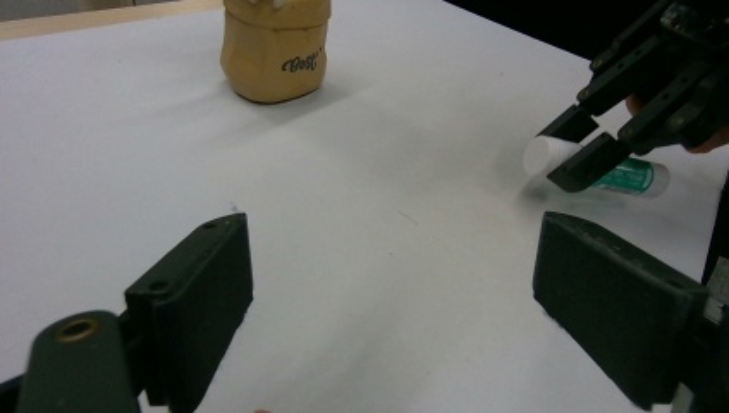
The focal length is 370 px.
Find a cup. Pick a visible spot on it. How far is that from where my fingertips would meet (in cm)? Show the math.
Where the fingertips would meet: at (398, 228), depth ≈ 11.2 cm
Cup: at (275, 47), depth ≈ 26.4 cm
Forward = object depth - fingertip depth = 26.4 - 11.2 = 15.2 cm
Right of the fingertips ≈ -7.2 cm
Down from the fingertips ≈ -11.9 cm
Distance = √(forward² + right² + down²) = √(15.2² + (-7.2)² + (-11.9)²) = 20.6 cm
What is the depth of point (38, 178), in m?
0.21
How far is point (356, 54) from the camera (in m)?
0.39
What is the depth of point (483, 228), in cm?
23.3
